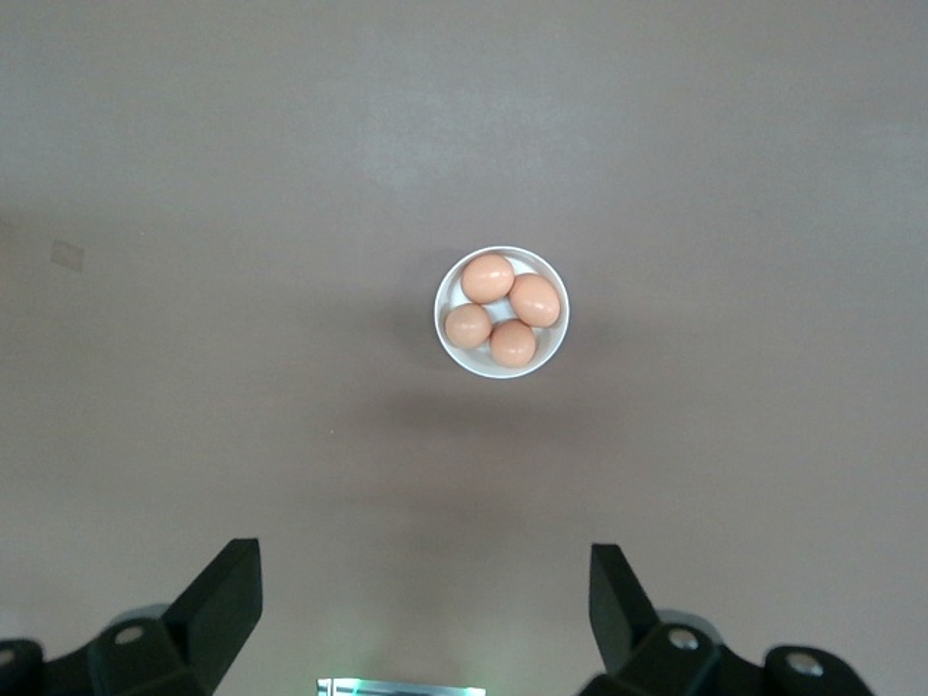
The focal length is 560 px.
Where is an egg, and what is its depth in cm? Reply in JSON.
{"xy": [487, 276], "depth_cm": 49.0}
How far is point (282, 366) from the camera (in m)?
0.561
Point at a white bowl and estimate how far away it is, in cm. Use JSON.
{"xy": [479, 361], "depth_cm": 51.4}
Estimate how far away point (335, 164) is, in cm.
51.2
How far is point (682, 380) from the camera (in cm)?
56.1
